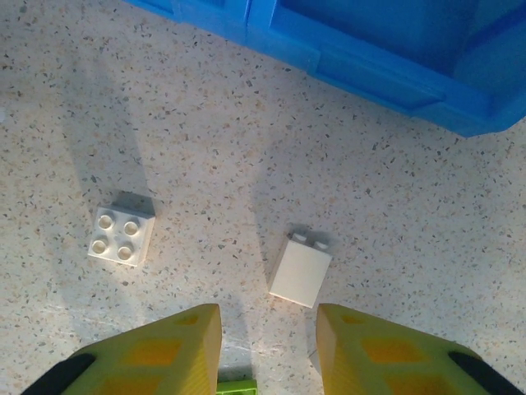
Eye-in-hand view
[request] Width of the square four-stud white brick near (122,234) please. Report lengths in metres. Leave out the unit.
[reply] 0.035
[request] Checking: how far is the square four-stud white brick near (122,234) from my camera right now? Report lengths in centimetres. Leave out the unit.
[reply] 20.0
